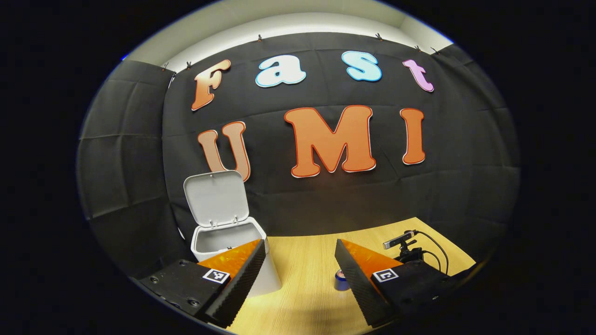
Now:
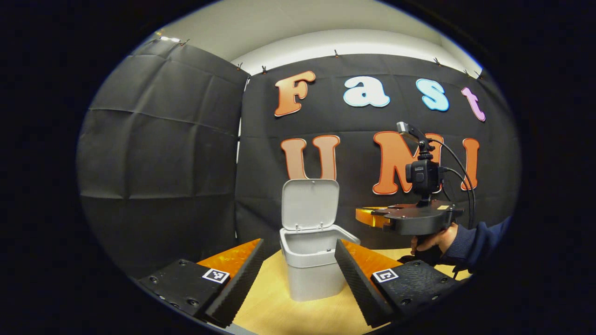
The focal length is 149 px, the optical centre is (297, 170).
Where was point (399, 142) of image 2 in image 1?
[315, 118]
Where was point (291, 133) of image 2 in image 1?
[207, 125]
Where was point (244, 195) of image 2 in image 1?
[176, 196]
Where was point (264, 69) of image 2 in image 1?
[189, 64]
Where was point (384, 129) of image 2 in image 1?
[297, 106]
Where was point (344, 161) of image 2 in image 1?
[257, 147]
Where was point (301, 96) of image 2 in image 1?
[215, 85]
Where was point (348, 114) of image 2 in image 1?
[259, 96]
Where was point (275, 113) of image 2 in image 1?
[192, 108]
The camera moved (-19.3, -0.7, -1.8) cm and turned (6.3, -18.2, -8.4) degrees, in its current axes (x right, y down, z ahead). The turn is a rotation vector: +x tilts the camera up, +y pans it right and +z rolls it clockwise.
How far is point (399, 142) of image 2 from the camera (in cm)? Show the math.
Same point in image 1: (315, 118)
Lens distortion: too large to triangulate
Estimated depth ≈ 58.0 cm
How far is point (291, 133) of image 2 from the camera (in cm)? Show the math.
Same point in image 1: (207, 125)
Lens distortion: too large to triangulate
Estimated depth ≈ 85.4 cm
